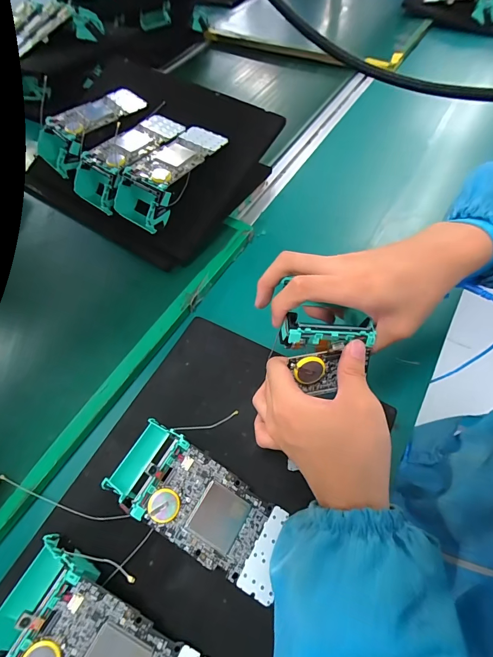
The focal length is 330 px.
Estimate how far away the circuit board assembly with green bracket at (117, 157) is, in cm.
47.5
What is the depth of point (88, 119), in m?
0.484
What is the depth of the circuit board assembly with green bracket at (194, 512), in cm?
28.5
